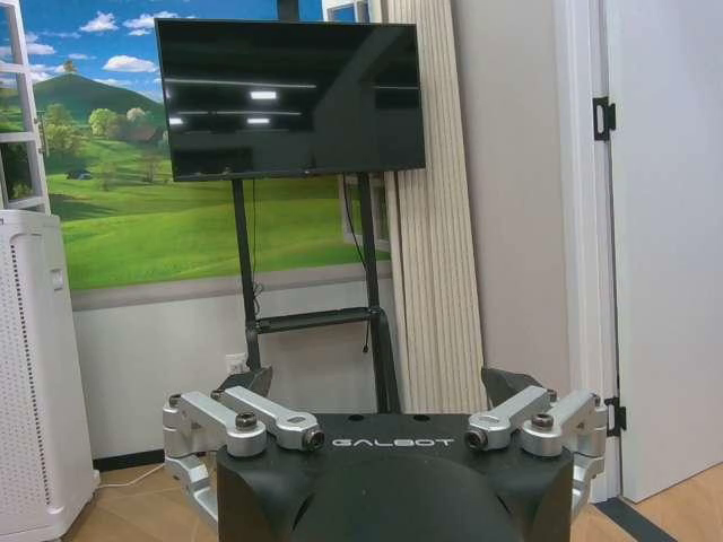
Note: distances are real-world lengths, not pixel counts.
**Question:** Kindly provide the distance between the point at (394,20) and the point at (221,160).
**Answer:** Approx. 0.90 metres.

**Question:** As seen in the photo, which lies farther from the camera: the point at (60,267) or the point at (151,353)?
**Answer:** The point at (151,353).

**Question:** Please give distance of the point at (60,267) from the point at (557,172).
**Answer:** Approx. 1.66 metres.

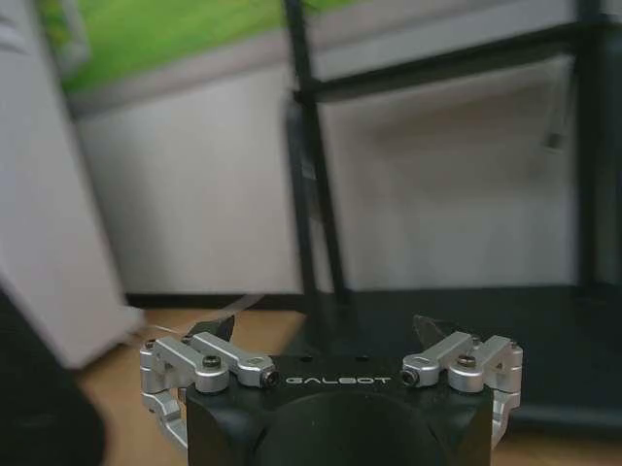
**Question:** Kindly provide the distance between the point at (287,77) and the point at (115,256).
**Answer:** Approx. 0.91 metres.

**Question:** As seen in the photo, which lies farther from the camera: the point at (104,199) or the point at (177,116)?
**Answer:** The point at (104,199).

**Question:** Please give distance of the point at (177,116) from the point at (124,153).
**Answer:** Approx. 0.25 metres.

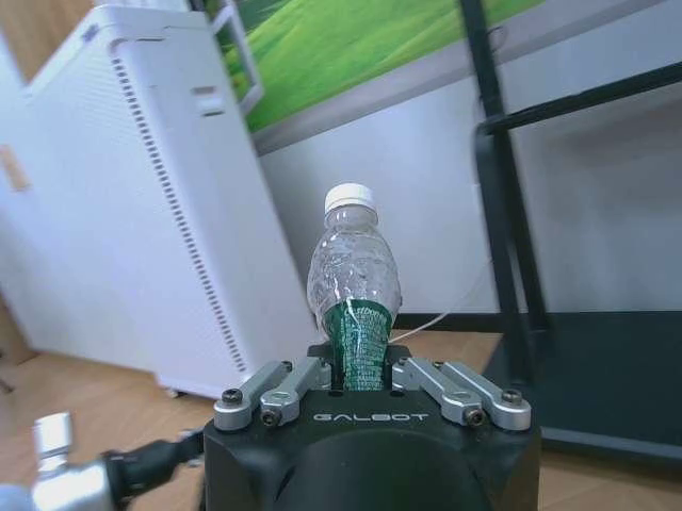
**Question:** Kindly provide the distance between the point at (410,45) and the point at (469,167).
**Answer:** Approx. 0.34 metres.

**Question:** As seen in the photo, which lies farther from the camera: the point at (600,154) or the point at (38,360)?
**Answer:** The point at (38,360).

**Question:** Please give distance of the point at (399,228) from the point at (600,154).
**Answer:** Approx. 0.54 metres.

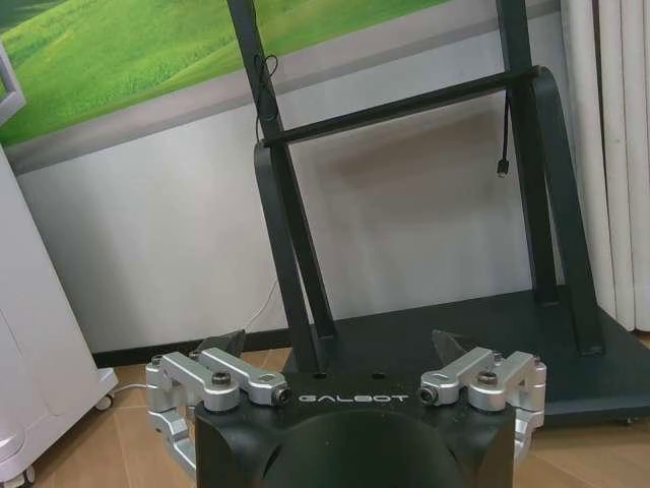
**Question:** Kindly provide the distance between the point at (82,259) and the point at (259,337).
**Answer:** Approx. 0.62 metres.

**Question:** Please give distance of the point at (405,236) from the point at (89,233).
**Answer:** Approx. 0.95 metres.

